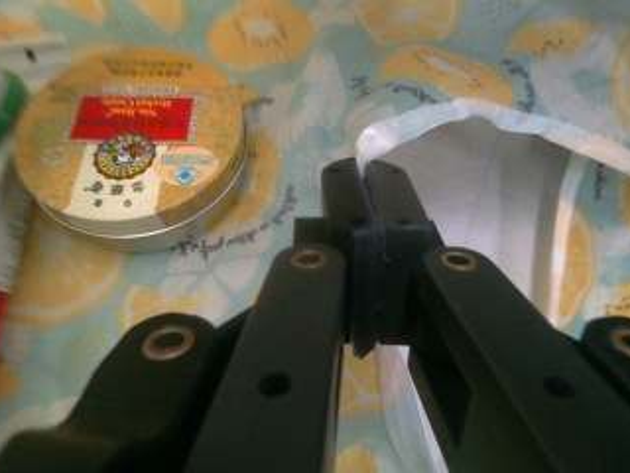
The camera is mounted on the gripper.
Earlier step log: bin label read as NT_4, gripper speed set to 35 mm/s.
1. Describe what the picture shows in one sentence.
A black gripper with its jaws closed is at the white-trimmed edge of an open, white-lined item, with a round gold tin with a red label to the left on a citrus-patterned cloth.
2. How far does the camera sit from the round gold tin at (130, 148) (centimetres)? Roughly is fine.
14
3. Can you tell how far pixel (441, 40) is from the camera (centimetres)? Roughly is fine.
19
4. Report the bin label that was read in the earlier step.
NT_4
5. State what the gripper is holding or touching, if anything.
The edge of a white-lined fabric item
